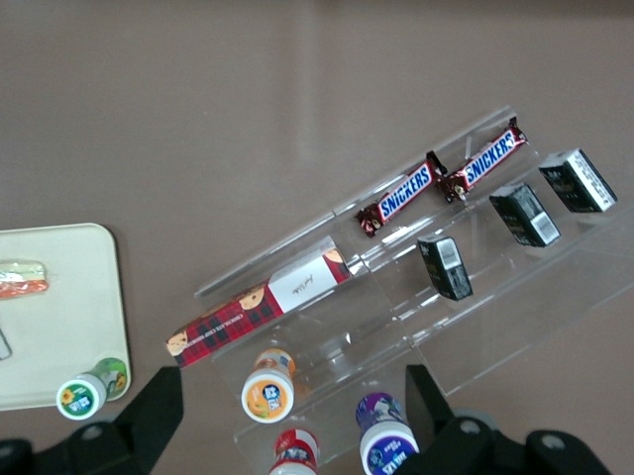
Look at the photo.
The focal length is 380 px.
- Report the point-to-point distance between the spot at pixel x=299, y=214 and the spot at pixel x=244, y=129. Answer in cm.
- 14.7 centimetres.
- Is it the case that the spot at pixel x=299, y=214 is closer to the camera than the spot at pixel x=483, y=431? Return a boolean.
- False
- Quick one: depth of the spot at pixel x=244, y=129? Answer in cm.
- 55.3 centimetres.
